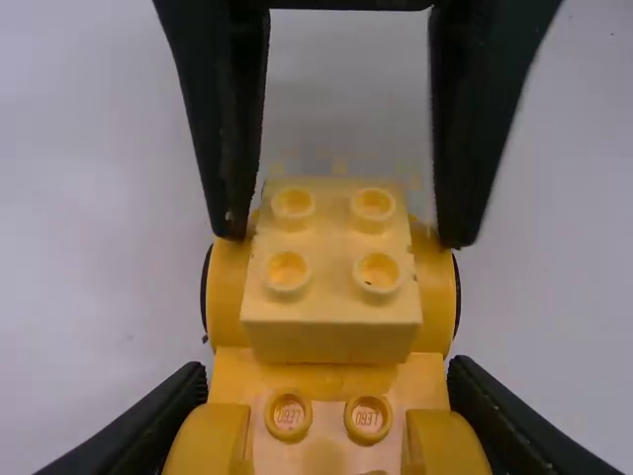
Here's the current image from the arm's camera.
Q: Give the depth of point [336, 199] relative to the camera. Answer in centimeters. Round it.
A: The camera is 9 cm from point [336, 199].
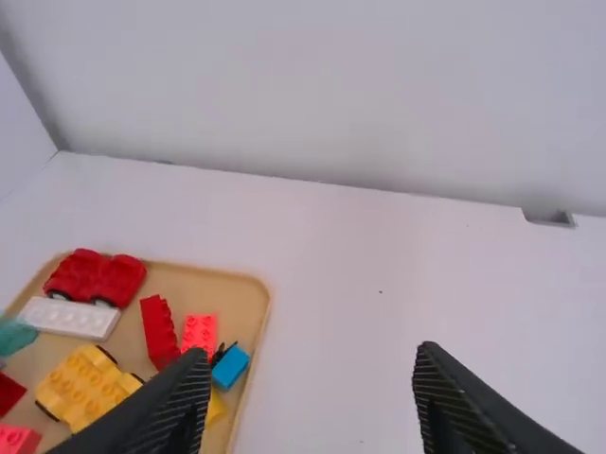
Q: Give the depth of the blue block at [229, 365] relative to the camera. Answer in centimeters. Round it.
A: The camera is 32 cm from the blue block at [229, 365].
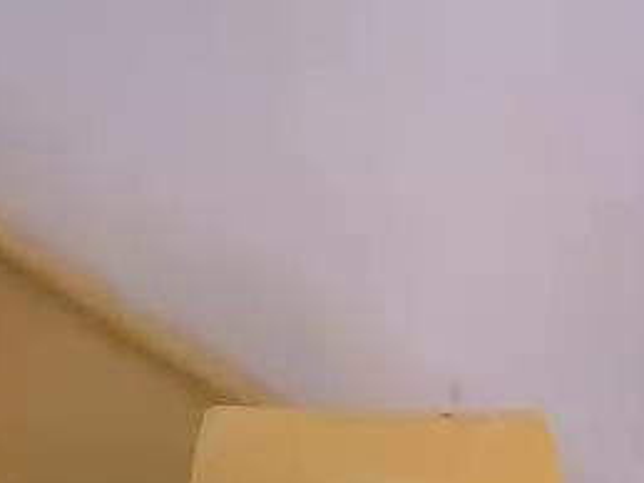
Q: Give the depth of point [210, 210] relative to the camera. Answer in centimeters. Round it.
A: The camera is 18 cm from point [210, 210].
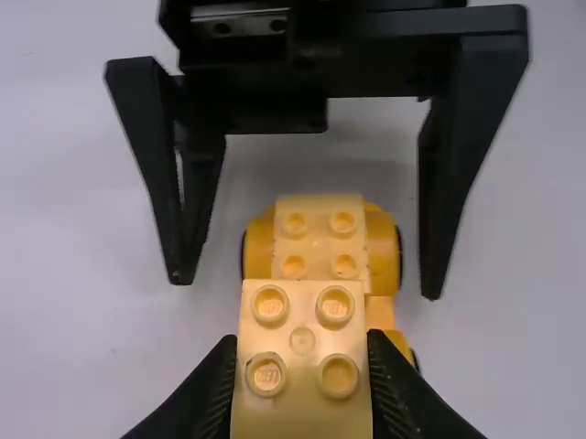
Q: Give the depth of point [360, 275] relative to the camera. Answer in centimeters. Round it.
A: The camera is 11 cm from point [360, 275].
